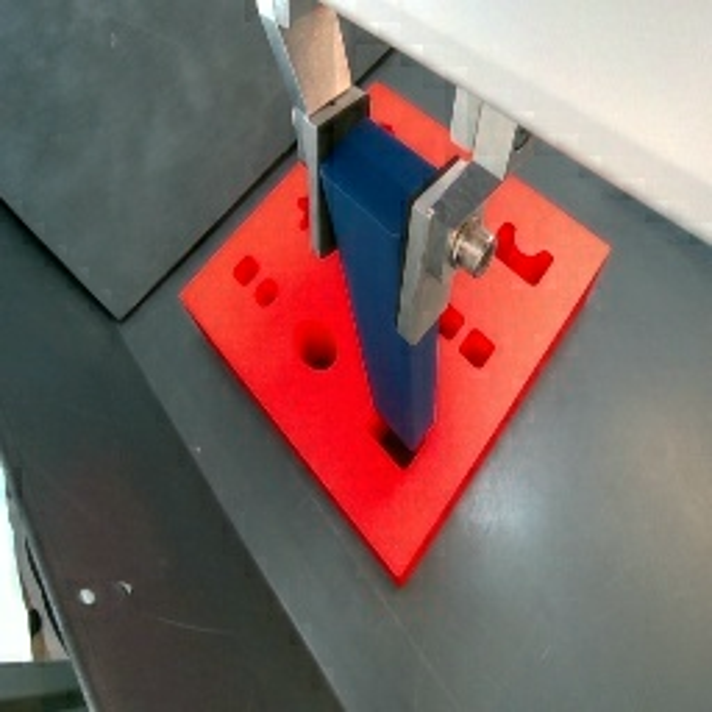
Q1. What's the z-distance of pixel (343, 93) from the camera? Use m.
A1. approximately 0.141 metres

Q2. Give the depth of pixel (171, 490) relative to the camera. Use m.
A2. approximately 0.291 metres

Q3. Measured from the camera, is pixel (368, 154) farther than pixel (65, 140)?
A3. no

